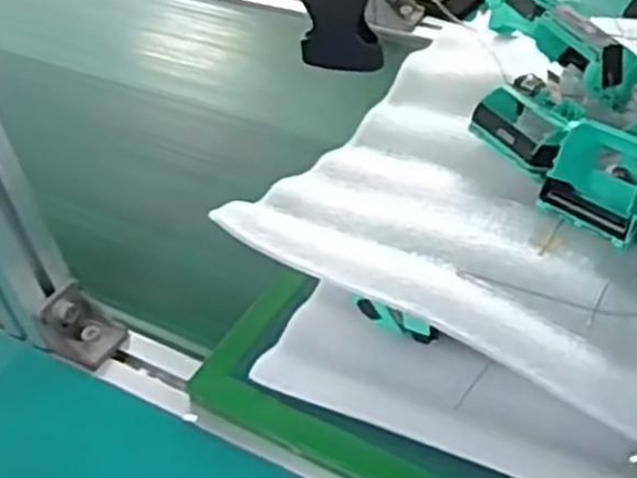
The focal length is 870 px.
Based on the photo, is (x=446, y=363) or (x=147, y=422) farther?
(x=147, y=422)

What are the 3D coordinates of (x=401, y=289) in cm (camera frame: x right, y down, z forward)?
(4.7, 2.8, 48.6)

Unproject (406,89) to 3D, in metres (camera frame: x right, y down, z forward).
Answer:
(0.068, -0.116, 0.667)

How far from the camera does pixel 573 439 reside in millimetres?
465

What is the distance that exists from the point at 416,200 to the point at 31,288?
0.256 meters

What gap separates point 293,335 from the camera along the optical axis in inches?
21.28

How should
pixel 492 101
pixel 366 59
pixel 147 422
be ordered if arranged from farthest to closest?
pixel 147 422 > pixel 492 101 > pixel 366 59

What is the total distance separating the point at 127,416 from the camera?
0.759 meters

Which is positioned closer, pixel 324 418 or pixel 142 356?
pixel 324 418

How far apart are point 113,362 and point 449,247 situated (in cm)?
24.1

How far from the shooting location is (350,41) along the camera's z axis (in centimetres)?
30.0

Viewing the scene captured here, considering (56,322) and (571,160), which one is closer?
(571,160)

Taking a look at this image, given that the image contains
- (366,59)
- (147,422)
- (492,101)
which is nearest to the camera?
(366,59)

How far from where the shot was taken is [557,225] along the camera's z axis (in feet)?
1.683

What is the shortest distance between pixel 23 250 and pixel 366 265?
22.3 cm

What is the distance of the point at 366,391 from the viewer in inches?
19.90

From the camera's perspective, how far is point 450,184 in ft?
1.932

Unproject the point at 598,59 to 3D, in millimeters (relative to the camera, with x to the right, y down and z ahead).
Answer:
(179, -114, 540)

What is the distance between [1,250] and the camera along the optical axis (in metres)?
0.561

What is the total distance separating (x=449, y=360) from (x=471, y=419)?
0.131 ft

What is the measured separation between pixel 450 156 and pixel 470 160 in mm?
17

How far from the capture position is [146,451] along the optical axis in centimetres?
79.3

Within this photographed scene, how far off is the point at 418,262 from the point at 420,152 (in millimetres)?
142
